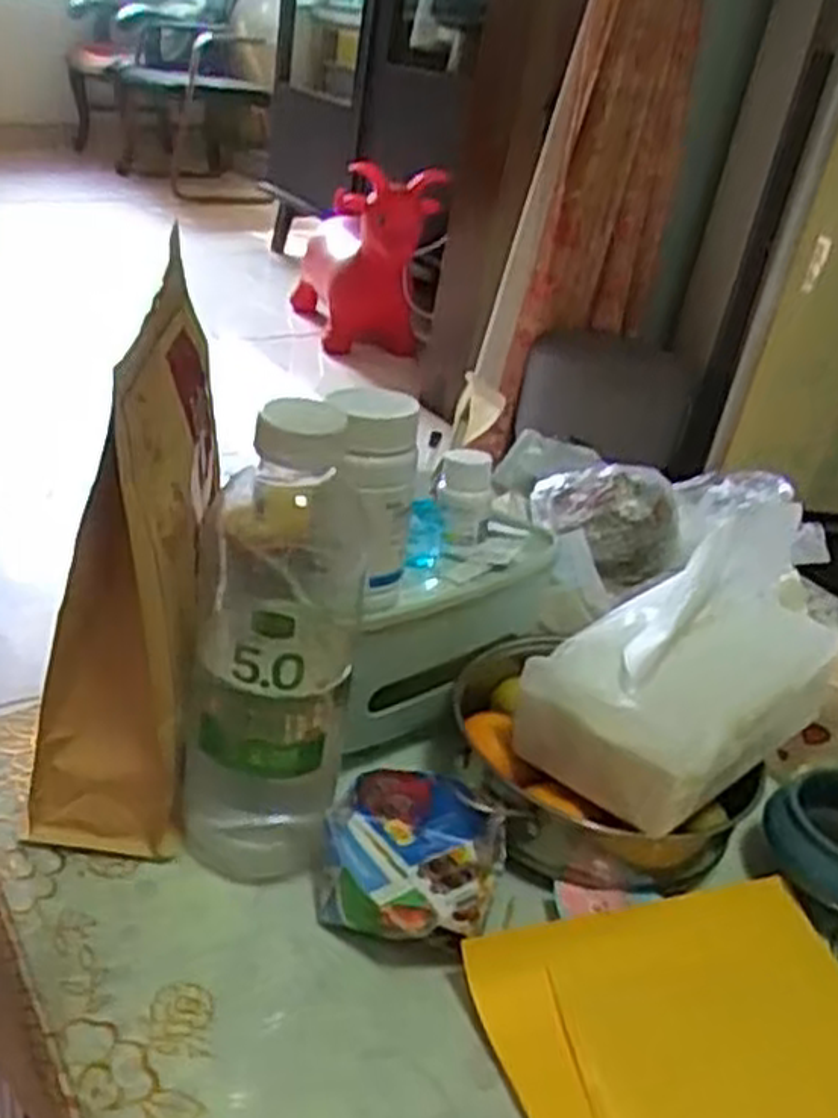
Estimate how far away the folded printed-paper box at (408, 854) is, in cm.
54.2
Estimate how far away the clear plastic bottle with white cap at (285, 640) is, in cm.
52.3
